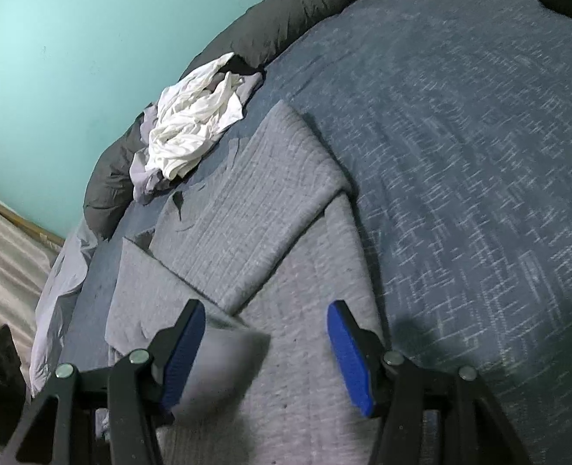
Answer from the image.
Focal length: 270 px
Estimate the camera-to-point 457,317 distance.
It's 11.7 cm away.

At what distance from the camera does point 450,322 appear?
The depth is 11.8 cm.

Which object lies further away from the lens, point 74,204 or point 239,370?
Point 74,204 is further.

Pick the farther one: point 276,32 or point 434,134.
That would be point 276,32.

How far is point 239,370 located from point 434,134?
My estimate is 24.9 cm.

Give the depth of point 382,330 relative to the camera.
Its depth is about 14.9 cm.

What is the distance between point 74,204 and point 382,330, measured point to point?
I get 185.2 cm.

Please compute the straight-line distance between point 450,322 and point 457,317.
approx 0.4 cm

